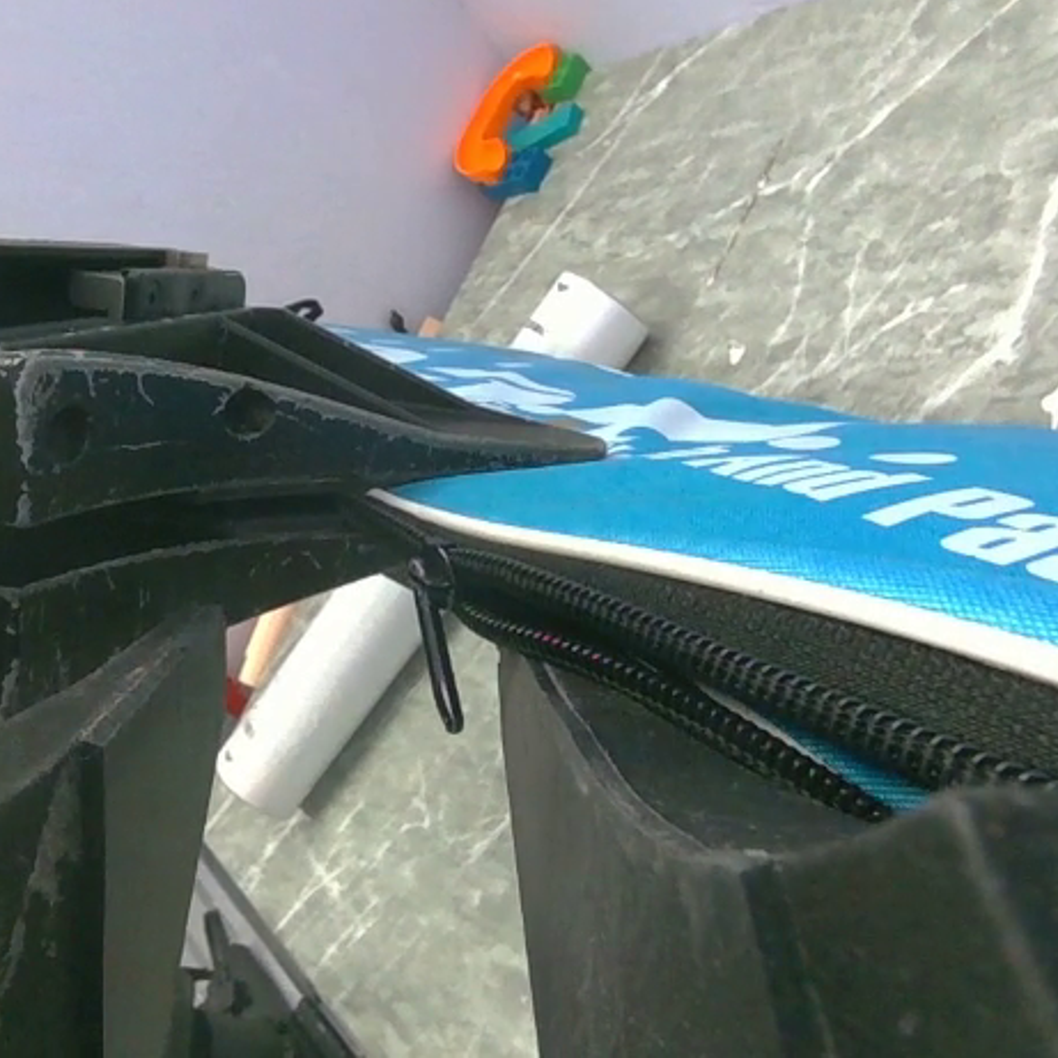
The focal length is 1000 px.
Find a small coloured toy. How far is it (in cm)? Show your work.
Position in the image: (524, 122)
Edges: (481, 184), (571, 54)
Apparent size = sqrt((571 - 481)**2 + (184 - 54)**2) = 158 px
True size ~ 13.3 cm
Depth = focal length * true size / apparent size = 1000 * 13.3 / 158 = 84.2 cm
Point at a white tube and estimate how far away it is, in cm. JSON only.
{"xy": [308, 712], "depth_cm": 64.7}
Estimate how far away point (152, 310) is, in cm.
17.8
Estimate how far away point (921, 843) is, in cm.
3.5
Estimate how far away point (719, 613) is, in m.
0.11
